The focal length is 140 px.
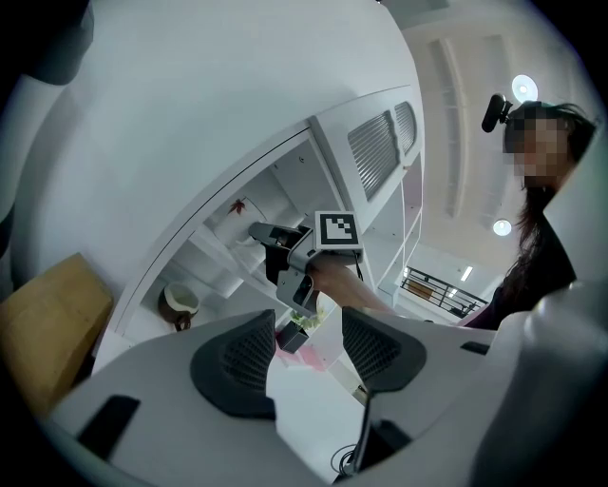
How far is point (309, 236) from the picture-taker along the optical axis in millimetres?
194

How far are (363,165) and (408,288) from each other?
5134 millimetres

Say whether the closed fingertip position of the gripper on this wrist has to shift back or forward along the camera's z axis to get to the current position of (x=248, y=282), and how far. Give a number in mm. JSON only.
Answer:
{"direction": "forward", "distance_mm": 135}

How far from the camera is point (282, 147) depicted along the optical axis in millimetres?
198

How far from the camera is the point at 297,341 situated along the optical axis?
59.2 cm

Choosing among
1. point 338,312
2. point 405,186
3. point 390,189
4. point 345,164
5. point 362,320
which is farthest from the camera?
point 338,312

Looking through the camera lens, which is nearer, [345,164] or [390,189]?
[345,164]

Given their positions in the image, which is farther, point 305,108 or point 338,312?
point 338,312

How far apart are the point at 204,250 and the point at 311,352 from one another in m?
0.91

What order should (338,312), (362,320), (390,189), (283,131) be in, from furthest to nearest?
(338,312) > (390,189) > (283,131) > (362,320)

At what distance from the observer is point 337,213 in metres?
0.20

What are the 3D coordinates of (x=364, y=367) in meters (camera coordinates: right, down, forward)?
(0.036, 0.076, 0.067)

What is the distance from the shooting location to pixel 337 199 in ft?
1.00

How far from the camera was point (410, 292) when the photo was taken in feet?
12.12

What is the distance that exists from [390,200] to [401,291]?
4.37 m

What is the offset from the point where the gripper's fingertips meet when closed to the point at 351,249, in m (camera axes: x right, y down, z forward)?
(0.052, -0.043, 0.072)

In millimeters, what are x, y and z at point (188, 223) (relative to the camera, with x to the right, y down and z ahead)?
(-153, -25, 158)

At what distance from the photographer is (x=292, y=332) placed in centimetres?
59.8

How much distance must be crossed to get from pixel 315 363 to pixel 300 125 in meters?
1.00

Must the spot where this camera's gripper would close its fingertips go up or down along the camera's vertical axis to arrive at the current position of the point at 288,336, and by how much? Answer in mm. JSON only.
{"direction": "down", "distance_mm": 384}

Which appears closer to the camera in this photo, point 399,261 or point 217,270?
point 217,270

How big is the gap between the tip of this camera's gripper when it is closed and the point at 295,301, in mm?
79

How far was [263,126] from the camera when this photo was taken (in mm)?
175

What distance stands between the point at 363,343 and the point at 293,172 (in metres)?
0.36

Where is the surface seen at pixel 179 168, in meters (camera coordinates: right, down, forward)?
(-0.161, -0.094, 0.137)

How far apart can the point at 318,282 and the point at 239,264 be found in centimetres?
14.5

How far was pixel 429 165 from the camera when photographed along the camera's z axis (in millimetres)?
3276
